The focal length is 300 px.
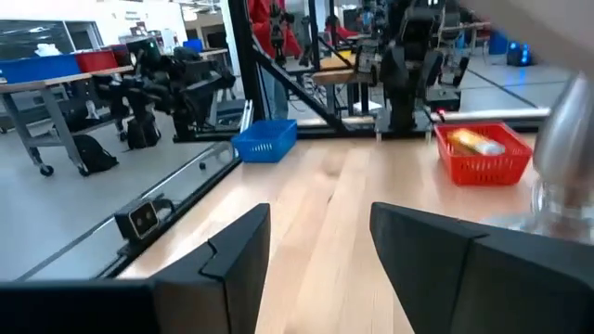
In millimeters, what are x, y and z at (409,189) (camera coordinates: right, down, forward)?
(181, 38, 477)

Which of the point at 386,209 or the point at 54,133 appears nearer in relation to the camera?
the point at 386,209

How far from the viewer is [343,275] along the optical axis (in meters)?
0.33

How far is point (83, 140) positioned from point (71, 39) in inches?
88.54

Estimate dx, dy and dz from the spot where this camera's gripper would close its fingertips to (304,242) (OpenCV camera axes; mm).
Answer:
(1, 81, 279)

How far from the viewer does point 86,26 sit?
4459mm

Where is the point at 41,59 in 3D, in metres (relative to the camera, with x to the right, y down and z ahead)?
(-2.407, -1.000, 2.826)

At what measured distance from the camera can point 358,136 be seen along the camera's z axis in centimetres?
73.1

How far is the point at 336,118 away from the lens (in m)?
0.73

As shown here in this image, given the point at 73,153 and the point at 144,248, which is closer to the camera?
the point at 144,248

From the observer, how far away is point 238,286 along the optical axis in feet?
0.22

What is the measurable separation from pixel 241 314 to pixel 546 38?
0.22 m

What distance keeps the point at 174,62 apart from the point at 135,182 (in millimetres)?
2426

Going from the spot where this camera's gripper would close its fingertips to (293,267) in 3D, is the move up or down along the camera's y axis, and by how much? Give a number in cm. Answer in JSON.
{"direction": "down", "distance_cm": 9.9}

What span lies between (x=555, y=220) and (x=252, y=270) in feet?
0.96

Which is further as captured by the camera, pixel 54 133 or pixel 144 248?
pixel 54 133

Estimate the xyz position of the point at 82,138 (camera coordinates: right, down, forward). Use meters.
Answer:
(-2.239, -0.282, 3.133)

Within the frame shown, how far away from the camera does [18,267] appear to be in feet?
6.07

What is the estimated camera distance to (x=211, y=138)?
85.4 centimetres

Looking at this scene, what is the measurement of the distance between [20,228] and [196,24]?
13.176 feet

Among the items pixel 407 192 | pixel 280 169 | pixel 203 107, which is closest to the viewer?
pixel 407 192

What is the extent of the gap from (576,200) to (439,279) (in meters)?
0.26

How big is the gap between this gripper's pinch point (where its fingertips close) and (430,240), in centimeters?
4.2

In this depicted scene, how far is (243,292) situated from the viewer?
0.231ft

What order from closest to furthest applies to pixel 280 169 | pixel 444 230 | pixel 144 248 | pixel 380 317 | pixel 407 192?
pixel 444 230, pixel 380 317, pixel 144 248, pixel 407 192, pixel 280 169

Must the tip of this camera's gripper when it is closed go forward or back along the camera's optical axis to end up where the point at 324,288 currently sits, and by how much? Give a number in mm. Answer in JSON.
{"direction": "forward", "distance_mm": 205}

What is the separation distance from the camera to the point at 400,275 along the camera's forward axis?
0.284ft
